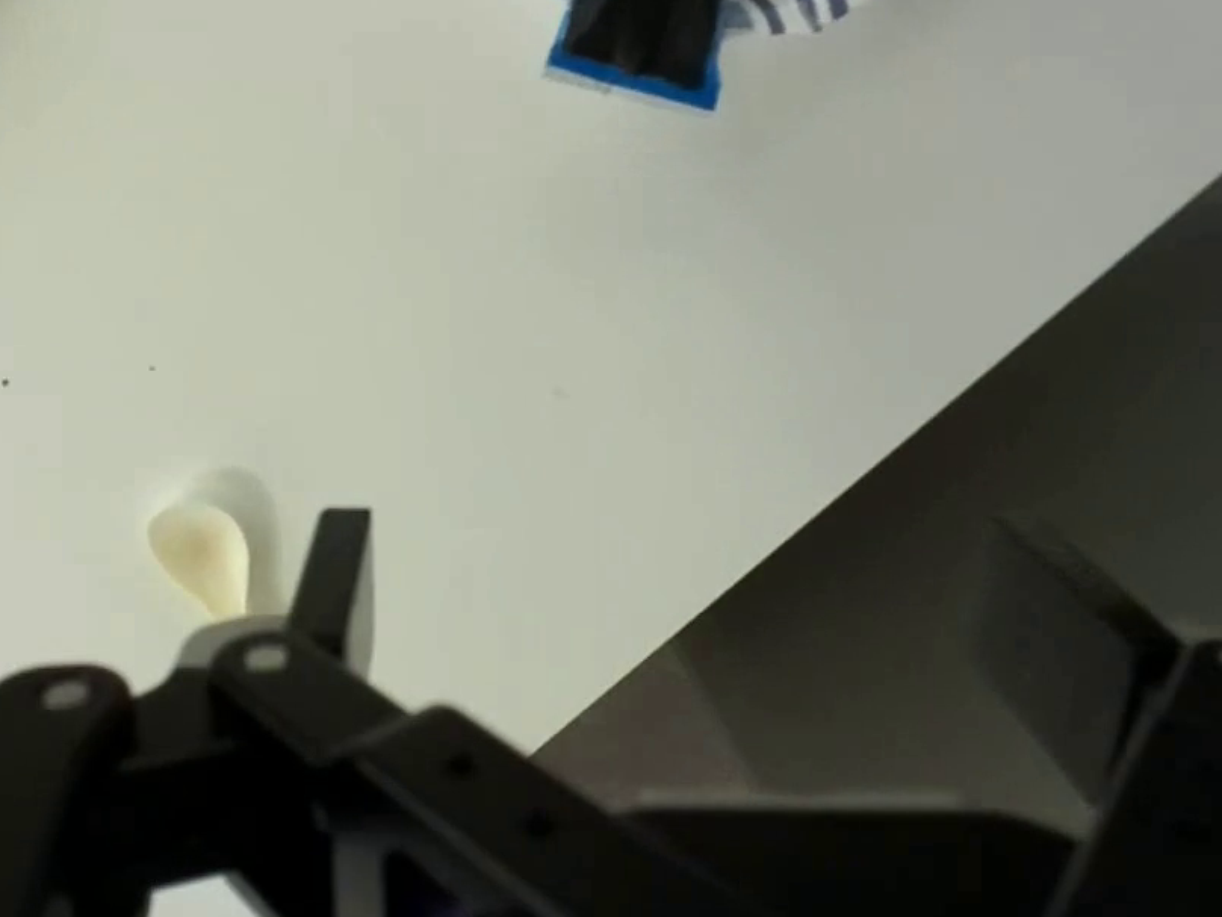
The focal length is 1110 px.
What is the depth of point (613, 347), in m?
0.391
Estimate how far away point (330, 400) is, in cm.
39.9
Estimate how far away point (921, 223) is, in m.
0.372
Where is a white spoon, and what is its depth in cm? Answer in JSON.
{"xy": [197, 539], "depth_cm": 41.6}
